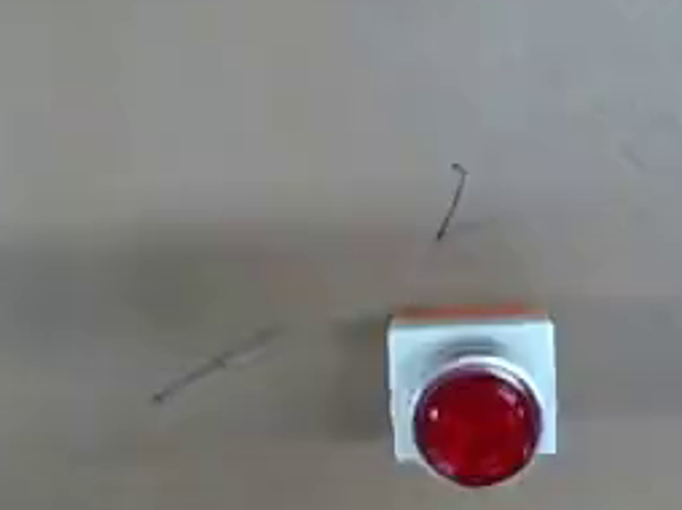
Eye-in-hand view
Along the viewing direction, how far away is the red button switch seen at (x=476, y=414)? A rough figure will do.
Depth: 8 in.

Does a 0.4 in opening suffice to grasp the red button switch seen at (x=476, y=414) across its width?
no

